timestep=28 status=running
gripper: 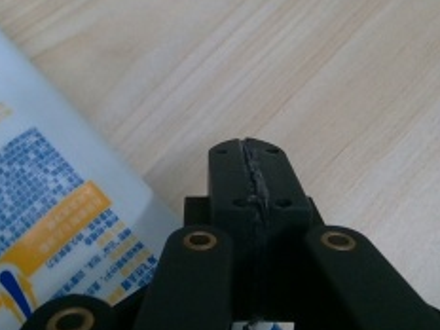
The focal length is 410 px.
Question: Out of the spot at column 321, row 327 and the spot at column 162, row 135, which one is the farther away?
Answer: the spot at column 162, row 135

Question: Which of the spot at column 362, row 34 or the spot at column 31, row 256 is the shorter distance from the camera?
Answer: the spot at column 31, row 256

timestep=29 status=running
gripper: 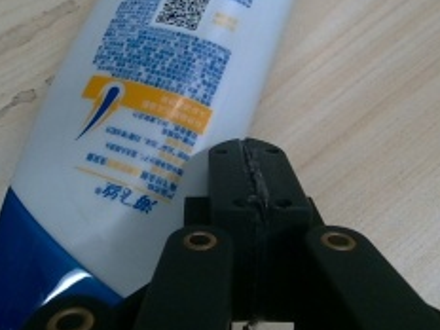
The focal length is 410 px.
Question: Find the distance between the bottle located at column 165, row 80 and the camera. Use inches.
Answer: 4.6 inches

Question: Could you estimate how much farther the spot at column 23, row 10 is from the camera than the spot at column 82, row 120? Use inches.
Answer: 1.3 inches

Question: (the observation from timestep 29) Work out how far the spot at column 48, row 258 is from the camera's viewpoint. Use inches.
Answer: 4.0 inches

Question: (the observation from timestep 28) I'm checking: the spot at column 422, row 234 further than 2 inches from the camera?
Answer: yep

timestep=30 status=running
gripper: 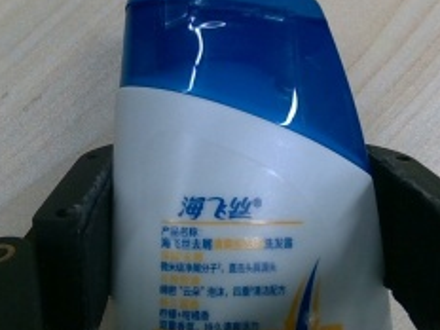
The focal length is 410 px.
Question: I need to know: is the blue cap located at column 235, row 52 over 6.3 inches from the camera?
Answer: nope

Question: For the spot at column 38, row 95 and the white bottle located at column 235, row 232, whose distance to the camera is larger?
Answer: the spot at column 38, row 95

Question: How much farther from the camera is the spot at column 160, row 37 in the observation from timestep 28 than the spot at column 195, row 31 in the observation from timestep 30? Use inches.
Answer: 3.0 inches

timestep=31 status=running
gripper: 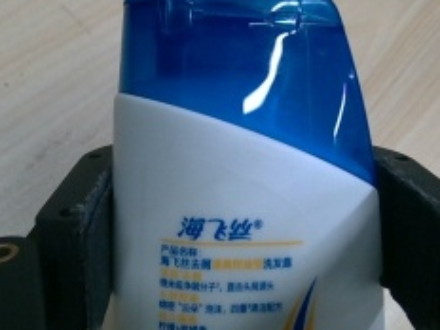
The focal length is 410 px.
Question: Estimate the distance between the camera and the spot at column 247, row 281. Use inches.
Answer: 2.9 inches

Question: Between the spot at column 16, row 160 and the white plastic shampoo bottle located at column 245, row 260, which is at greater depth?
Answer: the spot at column 16, row 160

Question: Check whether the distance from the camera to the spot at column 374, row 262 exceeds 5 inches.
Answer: nope

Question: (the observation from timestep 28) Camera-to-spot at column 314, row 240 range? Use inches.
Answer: 2.9 inches

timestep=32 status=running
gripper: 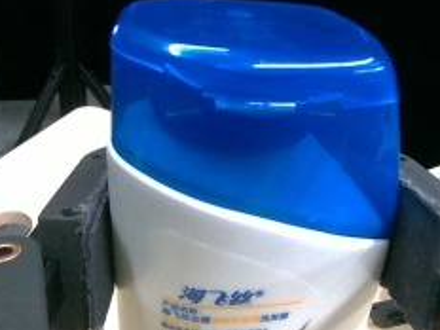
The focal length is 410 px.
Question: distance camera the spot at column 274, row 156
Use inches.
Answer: 2.5 inches

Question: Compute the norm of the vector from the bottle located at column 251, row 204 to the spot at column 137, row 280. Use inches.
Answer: 1.1 inches

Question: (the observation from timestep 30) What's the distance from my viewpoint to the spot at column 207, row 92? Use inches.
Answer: 2.7 inches

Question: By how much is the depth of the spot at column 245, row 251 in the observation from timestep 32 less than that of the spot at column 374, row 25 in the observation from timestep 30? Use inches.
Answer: 1.8 inches

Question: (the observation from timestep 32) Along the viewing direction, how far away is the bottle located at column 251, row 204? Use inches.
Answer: 2.6 inches

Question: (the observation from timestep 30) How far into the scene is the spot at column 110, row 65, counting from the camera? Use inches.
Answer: 4.3 inches

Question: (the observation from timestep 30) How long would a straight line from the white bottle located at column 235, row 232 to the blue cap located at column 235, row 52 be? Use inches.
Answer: 1.3 inches

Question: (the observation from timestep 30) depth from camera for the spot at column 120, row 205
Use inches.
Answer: 2.9 inches

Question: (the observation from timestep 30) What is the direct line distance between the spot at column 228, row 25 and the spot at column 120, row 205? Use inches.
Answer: 1.5 inches

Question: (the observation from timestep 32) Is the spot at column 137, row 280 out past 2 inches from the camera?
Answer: yep

